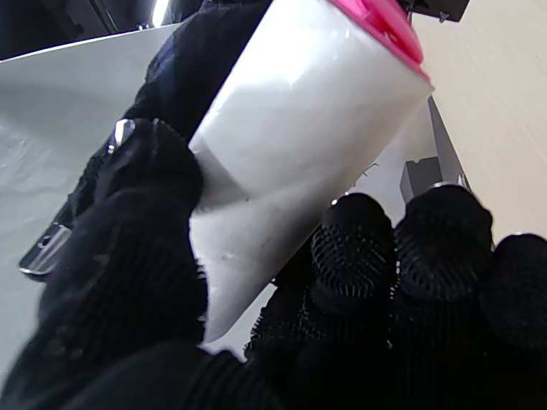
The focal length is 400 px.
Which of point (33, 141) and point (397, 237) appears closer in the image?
point (397, 237)

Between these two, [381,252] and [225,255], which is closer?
[381,252]

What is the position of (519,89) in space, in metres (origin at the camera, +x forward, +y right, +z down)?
(0.381, 0.256, -0.121)

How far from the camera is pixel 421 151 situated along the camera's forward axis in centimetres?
78.1

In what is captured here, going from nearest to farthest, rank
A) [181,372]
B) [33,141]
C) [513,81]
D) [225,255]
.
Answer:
[181,372] → [225,255] → [513,81] → [33,141]

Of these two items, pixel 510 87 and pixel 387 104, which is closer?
pixel 387 104

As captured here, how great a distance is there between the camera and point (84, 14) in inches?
174.85

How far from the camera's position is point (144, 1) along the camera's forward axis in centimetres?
534.7

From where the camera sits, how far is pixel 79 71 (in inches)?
40.41

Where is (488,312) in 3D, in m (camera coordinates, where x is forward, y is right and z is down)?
(0.082, 0.047, 0.024)

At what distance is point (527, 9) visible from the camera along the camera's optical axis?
1.135 feet

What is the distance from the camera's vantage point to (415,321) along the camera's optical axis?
9.0 cm

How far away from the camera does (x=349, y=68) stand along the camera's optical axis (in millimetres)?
83

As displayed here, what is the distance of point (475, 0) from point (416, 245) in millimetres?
508

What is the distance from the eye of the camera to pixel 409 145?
78.9 centimetres

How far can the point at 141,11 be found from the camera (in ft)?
16.92

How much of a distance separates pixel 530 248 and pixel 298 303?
0.221 ft

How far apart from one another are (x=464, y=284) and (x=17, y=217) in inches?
33.11

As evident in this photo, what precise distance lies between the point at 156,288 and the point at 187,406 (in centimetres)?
2.3

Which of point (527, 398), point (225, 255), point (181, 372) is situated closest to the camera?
point (181, 372)

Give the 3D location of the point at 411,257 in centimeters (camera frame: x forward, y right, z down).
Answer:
(8.7, 3.2, 1.2)

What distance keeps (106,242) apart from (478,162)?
1.825 ft
